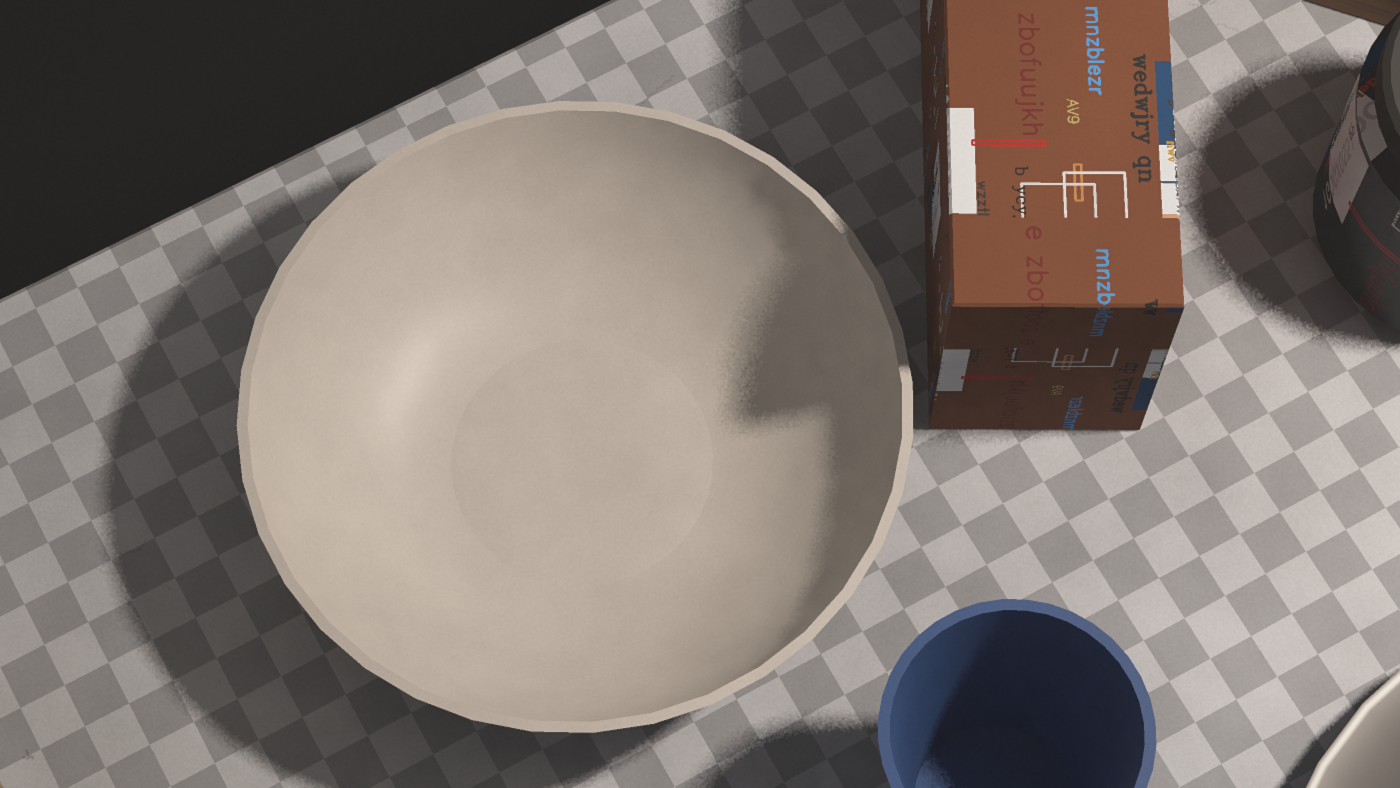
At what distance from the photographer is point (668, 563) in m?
0.891

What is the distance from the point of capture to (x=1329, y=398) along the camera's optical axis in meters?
0.913

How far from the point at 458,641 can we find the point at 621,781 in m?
0.060

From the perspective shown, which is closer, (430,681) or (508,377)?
(430,681)

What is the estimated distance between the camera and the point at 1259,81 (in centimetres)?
95.1

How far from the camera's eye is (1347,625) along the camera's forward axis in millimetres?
888

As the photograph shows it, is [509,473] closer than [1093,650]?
No

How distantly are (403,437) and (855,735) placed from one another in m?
0.157

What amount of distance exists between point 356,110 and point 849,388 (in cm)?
111.5

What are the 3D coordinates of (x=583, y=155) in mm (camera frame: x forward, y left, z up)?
(905, 34, 69)

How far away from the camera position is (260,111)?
1957mm

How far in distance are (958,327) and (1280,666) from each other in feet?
0.469

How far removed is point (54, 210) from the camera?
76.09 inches

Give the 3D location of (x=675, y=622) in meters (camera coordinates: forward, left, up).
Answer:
(0.880, 0.007, -0.065)

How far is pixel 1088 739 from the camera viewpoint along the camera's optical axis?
33.18 inches

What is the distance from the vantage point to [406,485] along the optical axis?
2.949 ft
